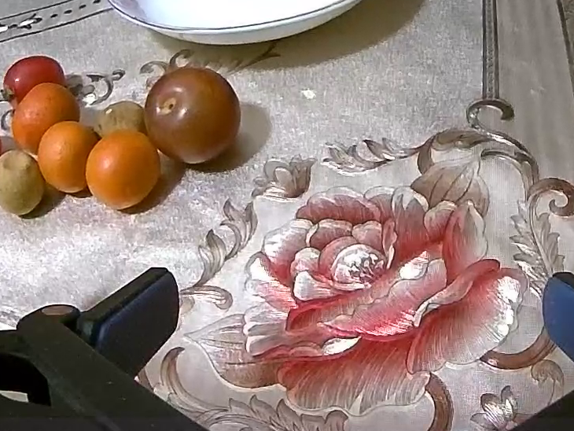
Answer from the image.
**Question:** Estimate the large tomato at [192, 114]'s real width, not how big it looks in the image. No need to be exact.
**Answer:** Maybe 4cm.

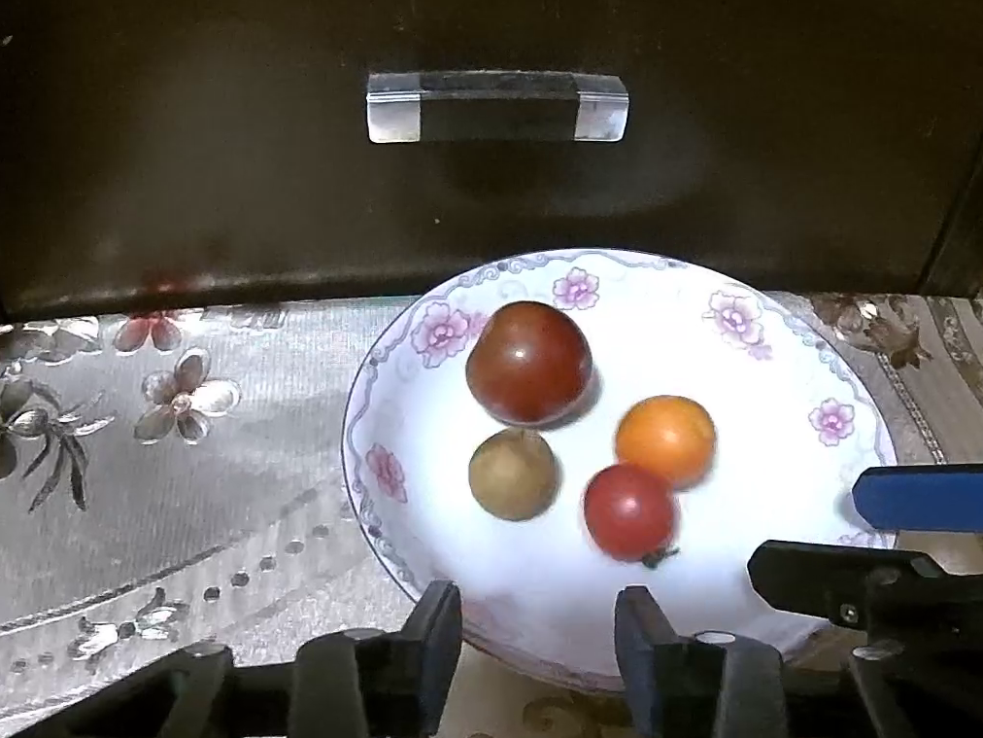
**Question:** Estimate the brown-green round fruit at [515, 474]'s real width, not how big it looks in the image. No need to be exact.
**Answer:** Maybe 3cm.

